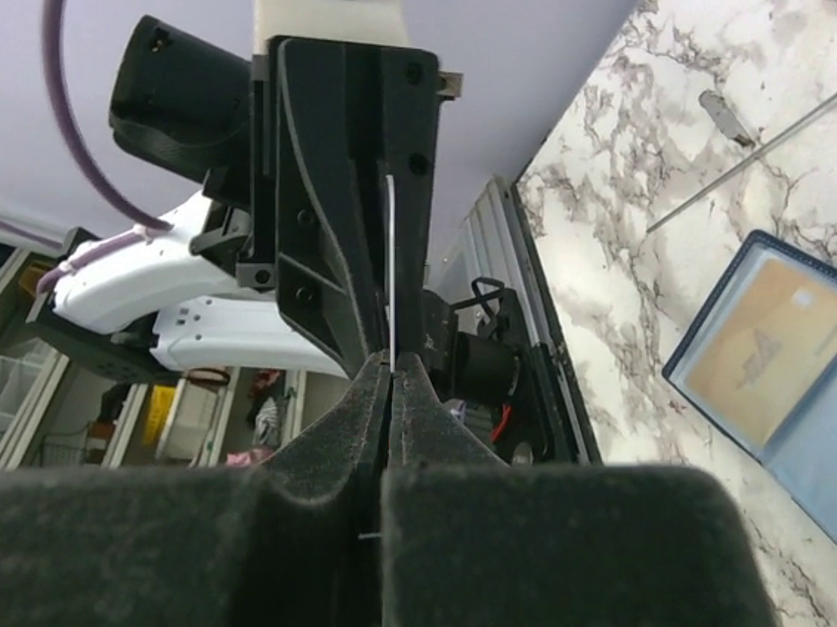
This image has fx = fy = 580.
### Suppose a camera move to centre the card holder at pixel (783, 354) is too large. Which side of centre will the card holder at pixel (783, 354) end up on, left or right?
Left

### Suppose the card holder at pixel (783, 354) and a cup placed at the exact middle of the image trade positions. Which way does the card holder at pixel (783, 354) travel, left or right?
Left

